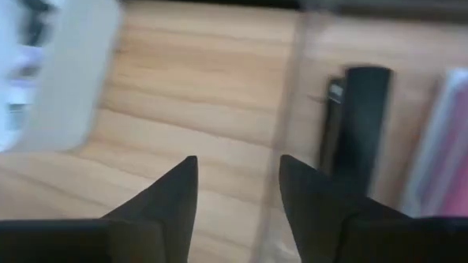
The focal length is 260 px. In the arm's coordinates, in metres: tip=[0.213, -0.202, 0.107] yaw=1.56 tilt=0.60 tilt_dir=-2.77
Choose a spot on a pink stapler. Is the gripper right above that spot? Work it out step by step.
Pink stapler: at (447, 137)
Spot straight below the gripper: (262, 169)
Offset right in the picture ≈ 0.125 m
Offset up in the picture ≈ 0.020 m
Picture right, in the arm's axes = (cos(yaw), sin(yaw)) = (cos(1.56), sin(1.56)) = (0.011, 1.000)
Picture up, in the arm's axes = (-sin(yaw), cos(yaw)) = (-1.000, 0.011)
Move = offset right * picture right + offset up * picture up = 0.125 * (0.011, 1.000) + 0.020 * (-1.000, 0.011) = (-0.019, 0.125) m
New position = tip + move = (0.213, -0.202) + (-0.019, 0.125) = (0.194, -0.077) m
Length of the move = sqrt((-0.019)^2 + 0.125^2) = 0.126 m
Lined up (within 0.02 m)? 0.126 >= 0.02, so no
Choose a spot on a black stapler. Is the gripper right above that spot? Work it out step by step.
Black stapler: at (361, 121)
Spot straight below the gripper: (262, 169)
Offset right in the picture ≈ 0.069 m
Offset up in the picture ≈ 0.030 m
Picture right, in the arm's axes = (cos(yaw), sin(yaw)) = (cos(1.56), sin(1.56)) = (0.011, 1.000)
Picture up, in the arm's axes = (-sin(yaw), cos(yaw)) = (-1.000, 0.011)
Move = offset right * picture right + offset up * picture up = 0.069 * (0.011, 1.000) + 0.030 * (-1.000, 0.011) = (-0.029, 0.069) m
New position = tip + move = (0.213, -0.202) + (-0.029, 0.069) = (0.184, -0.133) m
Length of the move = sqrt((-0.029)^2 + 0.069^2) = 0.075 m
Lined up (within 0.02 m)? 0.075 >= 0.02, so no
